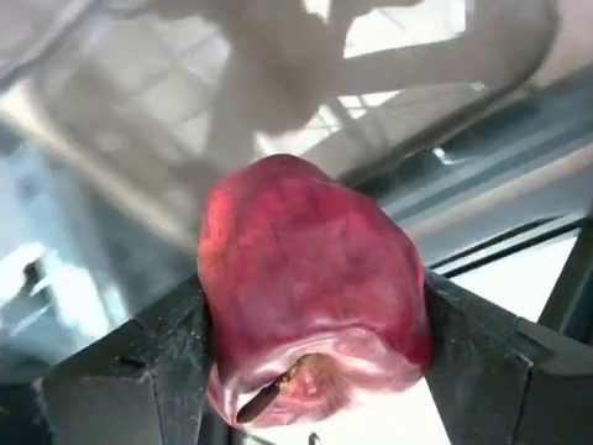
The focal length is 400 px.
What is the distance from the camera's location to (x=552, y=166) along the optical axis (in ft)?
0.595

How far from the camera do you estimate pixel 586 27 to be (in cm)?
14.3

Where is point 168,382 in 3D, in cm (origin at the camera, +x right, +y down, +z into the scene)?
(-2.2, 2.7, 6.7)

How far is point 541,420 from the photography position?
6.3 cm

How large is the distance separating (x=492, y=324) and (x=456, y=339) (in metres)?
0.012

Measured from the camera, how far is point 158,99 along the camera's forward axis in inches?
6.11

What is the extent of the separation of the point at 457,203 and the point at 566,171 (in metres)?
0.048

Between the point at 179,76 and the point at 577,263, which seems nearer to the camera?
the point at 577,263

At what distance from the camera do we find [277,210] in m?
0.090

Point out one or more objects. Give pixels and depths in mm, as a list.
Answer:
- red apple [310,303]: 79 mm

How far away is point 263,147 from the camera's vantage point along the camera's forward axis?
17.3cm

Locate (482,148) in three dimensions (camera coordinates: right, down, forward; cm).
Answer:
(8.0, -3.2, 17.5)

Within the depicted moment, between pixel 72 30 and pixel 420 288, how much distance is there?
0.456ft

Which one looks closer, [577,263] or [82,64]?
[577,263]

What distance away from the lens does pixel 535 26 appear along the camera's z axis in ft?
0.464

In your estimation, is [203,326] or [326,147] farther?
[326,147]

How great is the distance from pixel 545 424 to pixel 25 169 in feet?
0.671

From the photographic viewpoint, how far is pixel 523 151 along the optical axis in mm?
176
